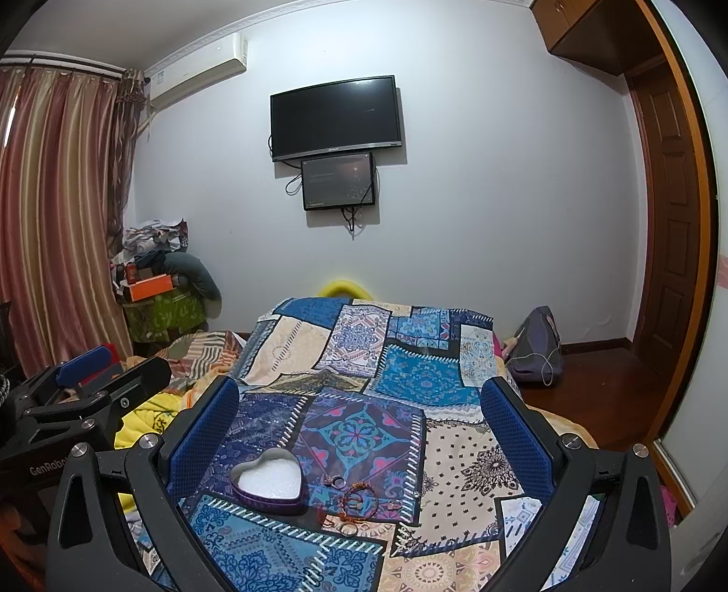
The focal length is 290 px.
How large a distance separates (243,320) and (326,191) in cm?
103.2

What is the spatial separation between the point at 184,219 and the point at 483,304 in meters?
2.07

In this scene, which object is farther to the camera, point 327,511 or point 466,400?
point 466,400

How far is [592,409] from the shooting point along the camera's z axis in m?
1.06

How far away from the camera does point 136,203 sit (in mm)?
1722

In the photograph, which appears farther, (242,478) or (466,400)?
(466,400)

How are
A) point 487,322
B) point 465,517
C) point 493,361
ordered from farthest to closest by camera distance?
point 487,322, point 493,361, point 465,517

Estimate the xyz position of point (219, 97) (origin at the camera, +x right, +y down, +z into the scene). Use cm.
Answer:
(-97.2, -136.5, 143.9)

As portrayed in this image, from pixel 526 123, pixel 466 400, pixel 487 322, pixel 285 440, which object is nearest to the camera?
pixel 285 440

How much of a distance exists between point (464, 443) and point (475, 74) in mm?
1801

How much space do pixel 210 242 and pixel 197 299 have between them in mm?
396

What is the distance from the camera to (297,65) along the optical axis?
52.47 inches

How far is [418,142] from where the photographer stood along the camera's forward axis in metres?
1.40

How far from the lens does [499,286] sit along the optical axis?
1.55 m

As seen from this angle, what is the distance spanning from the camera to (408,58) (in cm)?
124.4

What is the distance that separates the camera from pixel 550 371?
123.1 cm

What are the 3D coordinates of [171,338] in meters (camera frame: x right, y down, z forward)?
(-0.987, 0.218, 1.230)

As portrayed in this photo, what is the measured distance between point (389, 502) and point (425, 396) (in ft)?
1.12

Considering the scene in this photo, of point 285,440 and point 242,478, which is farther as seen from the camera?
point 285,440

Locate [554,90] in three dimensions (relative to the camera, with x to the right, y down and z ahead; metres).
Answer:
(1.191, -1.276, 1.142)

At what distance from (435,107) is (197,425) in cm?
172.0

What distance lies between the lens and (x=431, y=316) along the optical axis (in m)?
0.93

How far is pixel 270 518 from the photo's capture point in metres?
0.26
